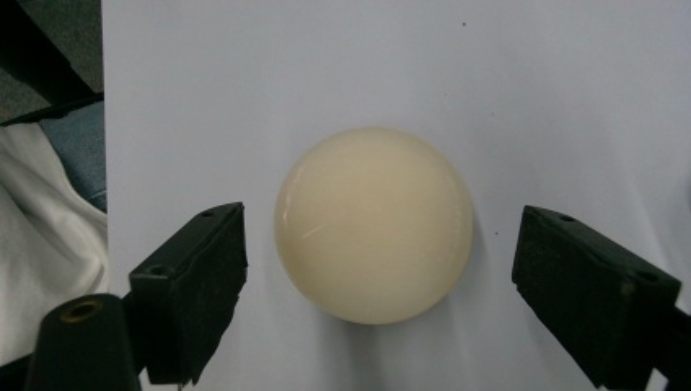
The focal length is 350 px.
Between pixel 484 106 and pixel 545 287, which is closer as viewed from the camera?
pixel 545 287

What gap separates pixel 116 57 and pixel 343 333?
166mm

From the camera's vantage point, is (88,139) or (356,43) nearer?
(356,43)

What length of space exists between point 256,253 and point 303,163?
4.8cm

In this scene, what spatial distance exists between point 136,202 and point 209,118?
4.9 cm

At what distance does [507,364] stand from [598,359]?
0.069 meters

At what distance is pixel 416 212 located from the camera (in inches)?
4.26

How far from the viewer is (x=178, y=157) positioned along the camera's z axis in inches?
6.14

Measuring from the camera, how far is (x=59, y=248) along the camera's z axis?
0.240 meters

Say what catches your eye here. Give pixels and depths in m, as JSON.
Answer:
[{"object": "soap", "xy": [374, 224], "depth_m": 0.108}]

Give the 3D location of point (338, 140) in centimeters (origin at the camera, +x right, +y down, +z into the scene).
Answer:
(-0.2, -1.9, 12.0)

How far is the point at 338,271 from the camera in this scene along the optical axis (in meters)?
0.105

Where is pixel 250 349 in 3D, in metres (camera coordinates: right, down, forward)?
(-0.036, 0.059, 0.136)

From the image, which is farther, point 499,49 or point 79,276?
point 79,276

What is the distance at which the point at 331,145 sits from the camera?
0.120 metres

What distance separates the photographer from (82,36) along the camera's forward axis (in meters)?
0.970

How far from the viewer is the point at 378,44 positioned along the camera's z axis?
16.3 centimetres

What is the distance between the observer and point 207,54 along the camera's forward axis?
0.167 m
